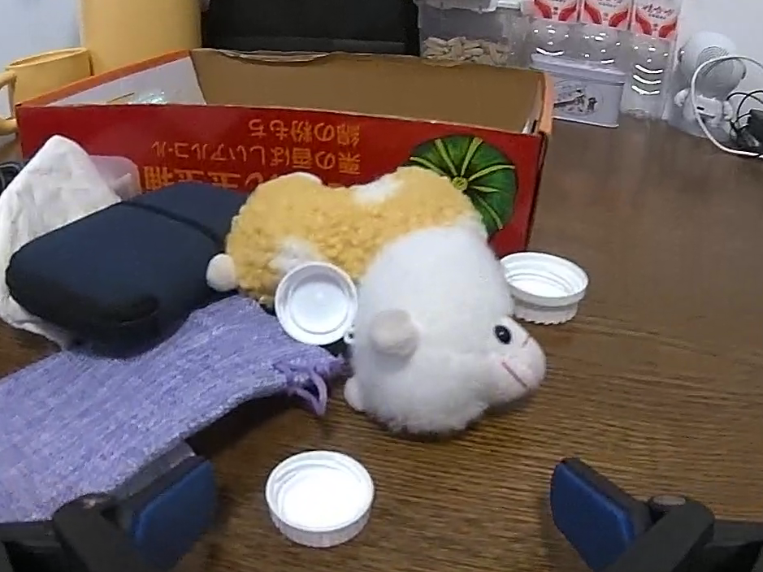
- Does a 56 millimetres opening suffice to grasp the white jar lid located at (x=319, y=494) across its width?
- yes
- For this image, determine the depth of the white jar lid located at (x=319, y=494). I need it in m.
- 0.163 metres
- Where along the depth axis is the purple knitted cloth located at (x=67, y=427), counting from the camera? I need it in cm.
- 17.4 centimetres
